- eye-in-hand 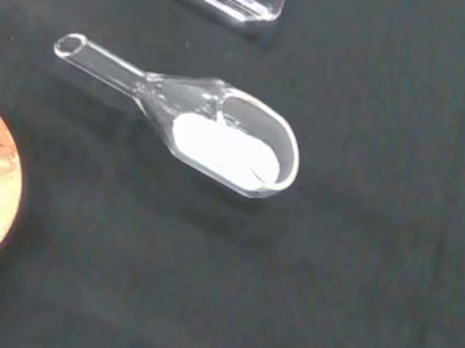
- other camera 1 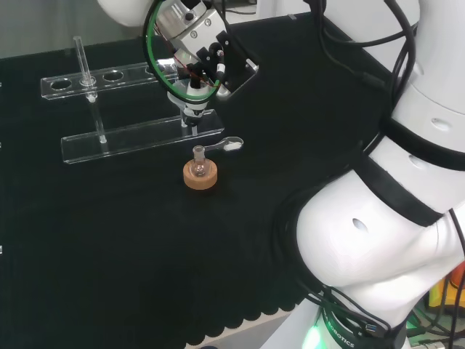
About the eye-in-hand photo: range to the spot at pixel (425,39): 48 cm.
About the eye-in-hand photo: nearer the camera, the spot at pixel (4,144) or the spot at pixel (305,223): The spot at pixel (4,144).
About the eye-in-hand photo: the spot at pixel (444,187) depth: 45 cm.
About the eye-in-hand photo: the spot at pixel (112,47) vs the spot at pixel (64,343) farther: The spot at pixel (112,47).
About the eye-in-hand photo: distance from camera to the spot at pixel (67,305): 34 cm.
